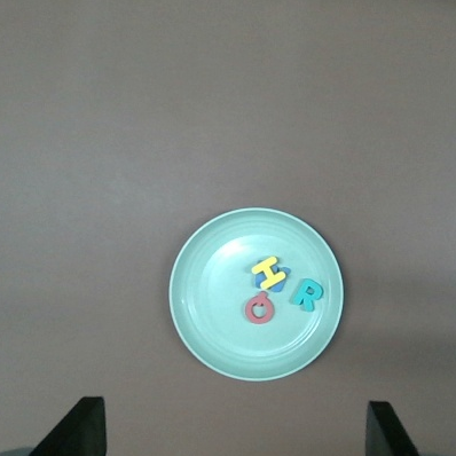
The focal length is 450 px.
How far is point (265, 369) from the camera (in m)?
0.519
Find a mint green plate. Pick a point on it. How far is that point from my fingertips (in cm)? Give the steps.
Where the fingertips would meet: pixel (236, 422), depth ≈ 16.4 cm
Mint green plate: pixel (211, 281), depth ≈ 52.9 cm
Ahead = object depth - fingertip depth = 52.9 - 16.4 = 36.5 cm
Right of the fingertips ≈ -5.3 cm
Down from the fingertips ≈ -3.1 cm
Distance = √(ahead² + right² + down²) = √(36.5² + (-5.3)² + (-3.1)²) = 37.0 cm
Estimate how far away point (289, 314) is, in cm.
52.8
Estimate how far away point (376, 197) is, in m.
0.526
